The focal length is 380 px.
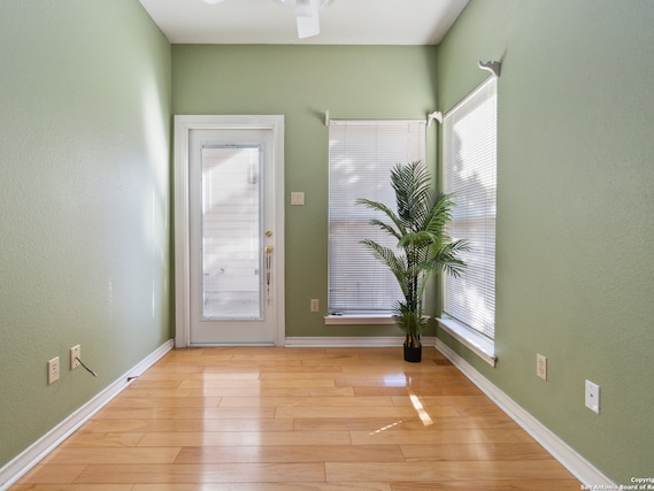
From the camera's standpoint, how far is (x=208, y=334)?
11.1 feet

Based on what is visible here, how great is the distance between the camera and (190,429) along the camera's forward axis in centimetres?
193

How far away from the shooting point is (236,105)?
10.8 ft

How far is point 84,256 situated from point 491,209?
2.41 meters

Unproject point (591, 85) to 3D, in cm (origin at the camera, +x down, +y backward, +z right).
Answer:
(-64, -156, 105)

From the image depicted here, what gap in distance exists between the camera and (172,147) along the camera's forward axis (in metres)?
3.30

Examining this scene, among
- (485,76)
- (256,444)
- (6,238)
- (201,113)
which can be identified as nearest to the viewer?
(6,238)

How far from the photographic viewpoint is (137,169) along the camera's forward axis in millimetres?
2631

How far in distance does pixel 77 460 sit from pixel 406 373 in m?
2.02

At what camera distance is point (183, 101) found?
3293mm

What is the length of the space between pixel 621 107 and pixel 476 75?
138cm

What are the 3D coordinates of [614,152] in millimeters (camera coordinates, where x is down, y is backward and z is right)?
(-344, -1448, 1059)

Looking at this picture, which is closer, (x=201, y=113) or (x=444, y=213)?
(x=444, y=213)

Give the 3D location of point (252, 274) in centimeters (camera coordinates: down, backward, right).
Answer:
(26, -339, -68)

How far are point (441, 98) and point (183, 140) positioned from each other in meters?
2.28

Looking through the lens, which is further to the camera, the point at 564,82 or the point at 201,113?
the point at 201,113

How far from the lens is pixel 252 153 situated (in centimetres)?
338

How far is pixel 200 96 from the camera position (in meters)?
3.29

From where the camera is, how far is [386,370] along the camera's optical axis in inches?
111

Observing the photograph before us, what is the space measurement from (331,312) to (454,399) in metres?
1.36

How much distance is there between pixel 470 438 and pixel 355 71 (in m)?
2.90

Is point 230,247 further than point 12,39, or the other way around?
point 230,247

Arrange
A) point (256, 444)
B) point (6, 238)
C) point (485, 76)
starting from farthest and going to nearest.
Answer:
point (485, 76)
point (256, 444)
point (6, 238)
